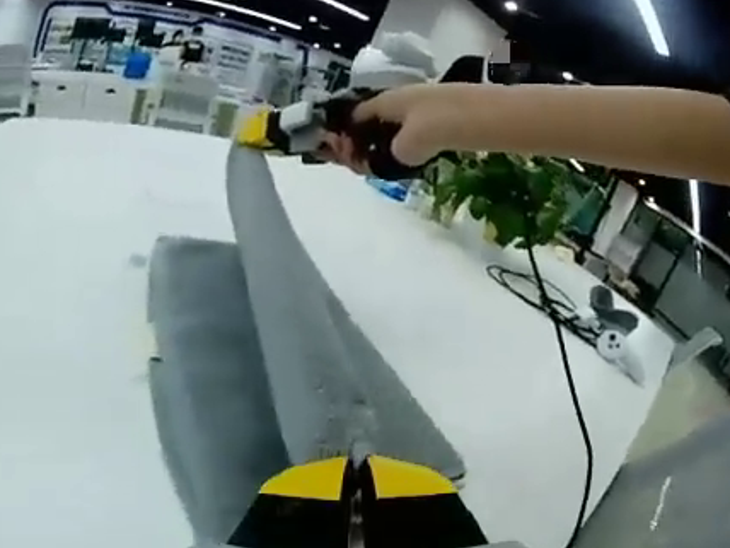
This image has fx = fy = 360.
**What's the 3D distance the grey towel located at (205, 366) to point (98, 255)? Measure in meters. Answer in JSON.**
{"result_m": 0.187}

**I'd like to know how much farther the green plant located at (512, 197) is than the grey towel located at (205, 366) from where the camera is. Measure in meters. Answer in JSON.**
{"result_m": 0.516}

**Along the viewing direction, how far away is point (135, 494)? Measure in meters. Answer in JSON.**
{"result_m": 0.137}

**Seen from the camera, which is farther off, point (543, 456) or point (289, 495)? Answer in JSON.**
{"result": "point (543, 456)"}

